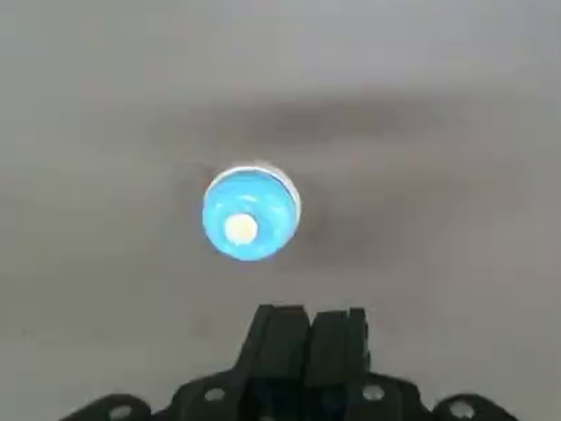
Prompt: Of the spot at <328, 2> and the spot at <232, 408>, which lies nearer to the camera?
Response: the spot at <232, 408>

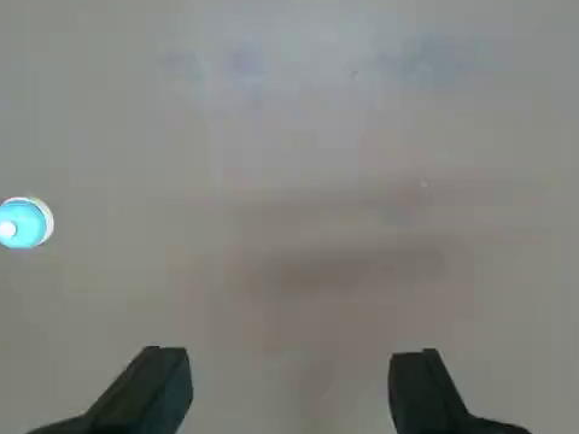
Prompt: Of the bell @ <21, 221> and the spot at <11, 387>, which lies nearer to the camera?
Response: the bell @ <21, 221>

